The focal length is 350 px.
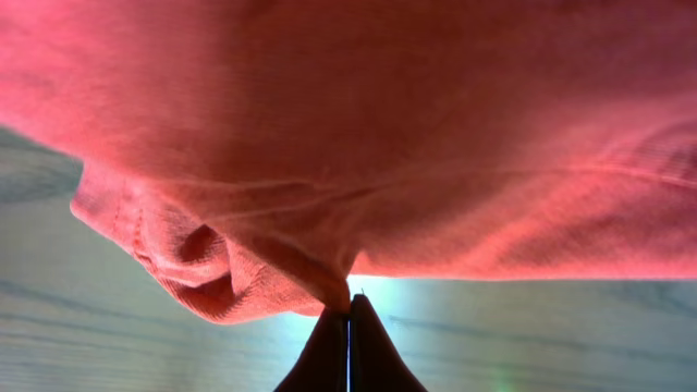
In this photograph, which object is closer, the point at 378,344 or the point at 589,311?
the point at 378,344

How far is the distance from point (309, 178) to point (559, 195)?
64 mm

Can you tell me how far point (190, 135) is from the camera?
8.8cm

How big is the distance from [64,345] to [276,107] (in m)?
0.15

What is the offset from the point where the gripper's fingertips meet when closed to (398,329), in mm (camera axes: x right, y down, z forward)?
(20, 15, 36)

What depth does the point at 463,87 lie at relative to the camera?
78mm

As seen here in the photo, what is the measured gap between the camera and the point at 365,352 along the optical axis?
6.4 cm

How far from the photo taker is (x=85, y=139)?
0.297ft

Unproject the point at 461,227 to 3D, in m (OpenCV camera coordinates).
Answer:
(0.031, 0.009, 0.096)

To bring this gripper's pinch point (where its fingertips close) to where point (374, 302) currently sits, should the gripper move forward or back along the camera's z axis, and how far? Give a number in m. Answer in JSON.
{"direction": "forward", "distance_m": 0.028}

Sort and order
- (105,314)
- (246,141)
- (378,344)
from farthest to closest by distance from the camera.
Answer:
(105,314), (246,141), (378,344)

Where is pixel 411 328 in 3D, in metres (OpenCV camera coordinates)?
(0.024, 0.049, 0.130)

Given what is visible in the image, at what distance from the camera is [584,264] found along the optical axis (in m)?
0.10

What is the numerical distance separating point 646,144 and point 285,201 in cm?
8.8

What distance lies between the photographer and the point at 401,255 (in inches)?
4.01

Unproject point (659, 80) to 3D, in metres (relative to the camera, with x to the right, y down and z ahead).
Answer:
(0.065, -0.024, 0.072)

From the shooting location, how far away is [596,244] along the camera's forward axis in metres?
0.09

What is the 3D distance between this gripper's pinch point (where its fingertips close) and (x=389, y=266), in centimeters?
2.1

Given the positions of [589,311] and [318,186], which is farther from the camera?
[589,311]

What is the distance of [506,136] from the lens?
8.3 cm

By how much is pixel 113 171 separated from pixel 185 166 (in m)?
0.02

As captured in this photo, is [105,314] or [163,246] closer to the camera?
[163,246]

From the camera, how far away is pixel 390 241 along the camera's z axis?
10.0cm

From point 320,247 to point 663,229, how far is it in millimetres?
90

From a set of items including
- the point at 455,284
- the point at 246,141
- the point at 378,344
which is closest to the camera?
the point at 378,344

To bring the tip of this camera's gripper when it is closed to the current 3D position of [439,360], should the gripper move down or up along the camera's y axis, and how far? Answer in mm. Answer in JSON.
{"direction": "down", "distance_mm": 31}
